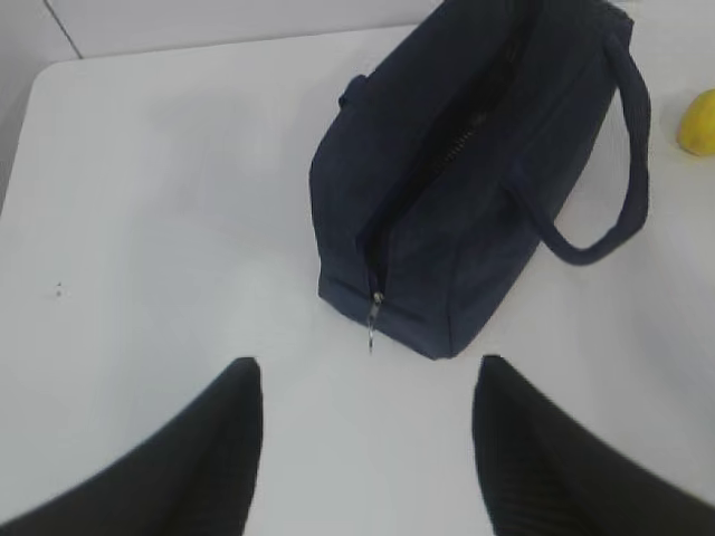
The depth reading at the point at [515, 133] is 305 mm.
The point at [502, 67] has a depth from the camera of 345 mm.
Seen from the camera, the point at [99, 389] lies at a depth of 436 mm.
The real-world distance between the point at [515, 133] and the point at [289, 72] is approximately 344 mm.
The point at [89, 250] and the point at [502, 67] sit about 381 mm from each other.
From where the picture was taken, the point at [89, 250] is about 497 mm away.
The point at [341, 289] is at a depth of 393 mm.
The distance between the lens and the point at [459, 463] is 392 mm.
